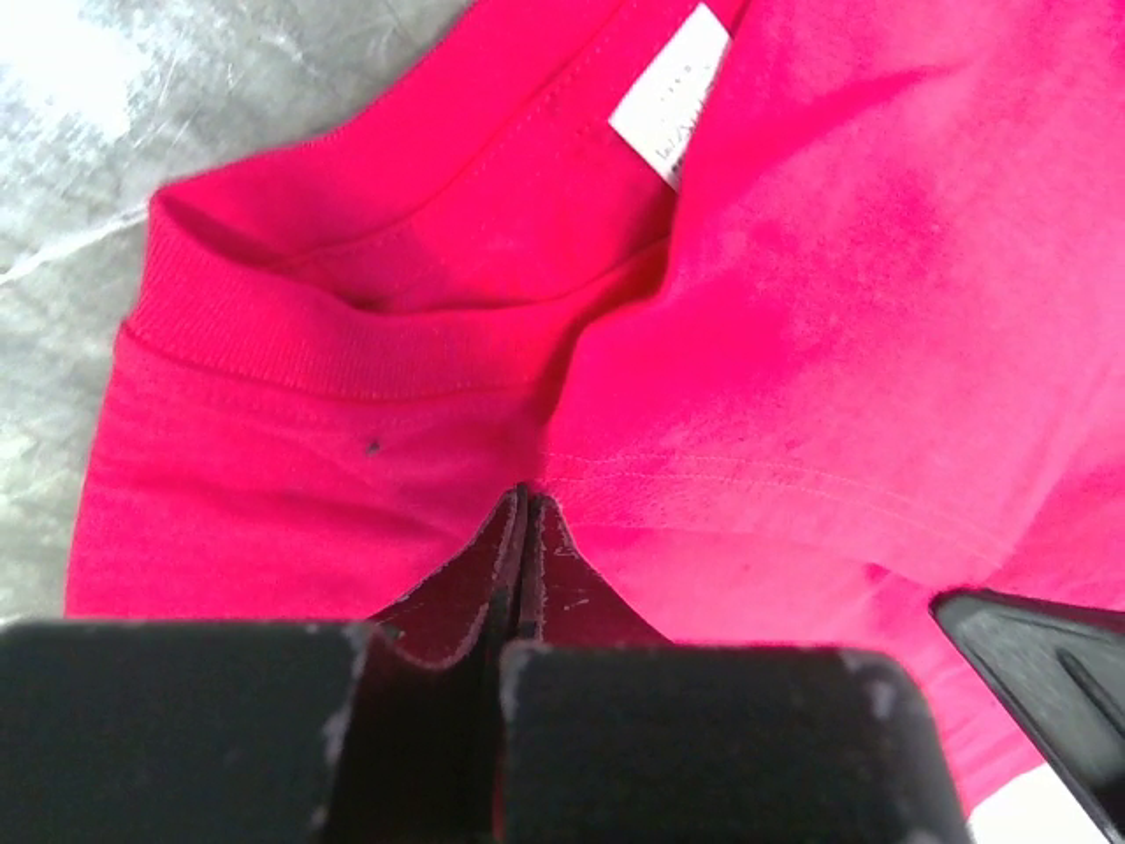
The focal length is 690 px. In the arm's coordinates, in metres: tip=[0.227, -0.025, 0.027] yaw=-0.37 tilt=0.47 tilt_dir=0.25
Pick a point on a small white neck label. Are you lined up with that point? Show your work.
Small white neck label: pixel (654, 118)
Where the gripper would land: (513, 472)
Gap right in the image ≈ 0.029 m
Gap up in the image ≈ 0.075 m
Image right, in the arm's axes = (cos(yaw), sin(yaw)) = (cos(-0.37), sin(-0.37)) = (0.932, -0.362)
Image up, in the arm's axes = (-sin(yaw), cos(yaw)) = (0.362, 0.932)
Move = gap right · image right + gap up · image up = 0.029 · (0.932, -0.362) + 0.075 · (0.362, 0.932) = (0.054, 0.059) m
New position = tip + move = (0.227, -0.025) + (0.054, 0.059) = (0.281, 0.034) m
Distance to move = √(0.054² + 0.059²) = 0.080 m
Lined up (within 0.02 m)? 0.080 ≥ 0.02, so no
